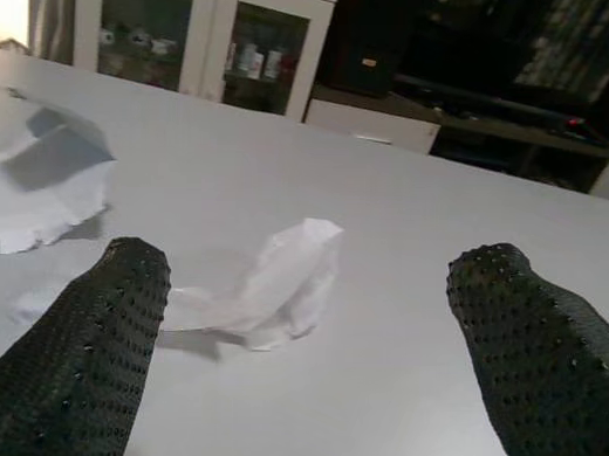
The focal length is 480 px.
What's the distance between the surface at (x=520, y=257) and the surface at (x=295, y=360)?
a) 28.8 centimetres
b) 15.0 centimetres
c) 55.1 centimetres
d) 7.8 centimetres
b) 15.0 centimetres
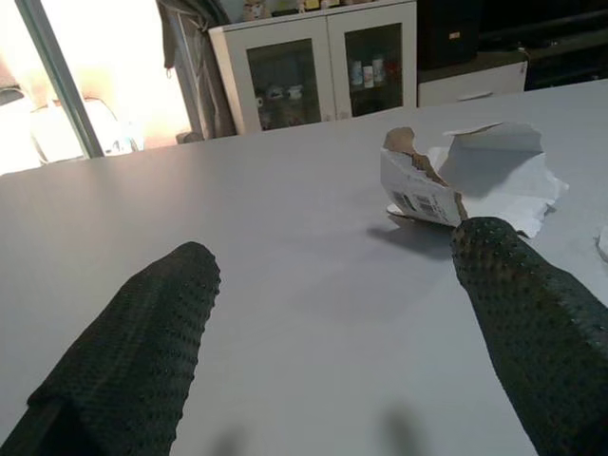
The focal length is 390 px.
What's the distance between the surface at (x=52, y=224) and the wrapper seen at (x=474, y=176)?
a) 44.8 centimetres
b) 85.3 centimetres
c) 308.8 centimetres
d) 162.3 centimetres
a) 44.8 centimetres
